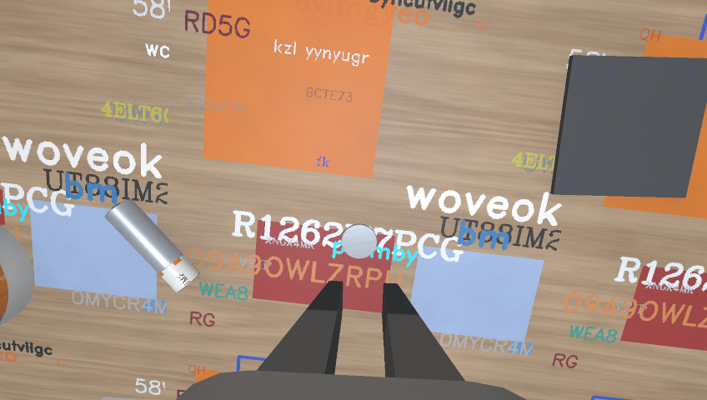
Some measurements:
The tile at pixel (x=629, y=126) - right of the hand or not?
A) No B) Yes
B
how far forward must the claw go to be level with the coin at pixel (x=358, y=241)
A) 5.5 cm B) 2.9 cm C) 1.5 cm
B
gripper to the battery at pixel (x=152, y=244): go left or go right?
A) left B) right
A
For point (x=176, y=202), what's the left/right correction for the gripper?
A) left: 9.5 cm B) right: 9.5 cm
A
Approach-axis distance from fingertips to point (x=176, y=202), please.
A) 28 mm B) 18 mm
A
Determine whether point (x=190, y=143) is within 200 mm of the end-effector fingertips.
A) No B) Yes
B
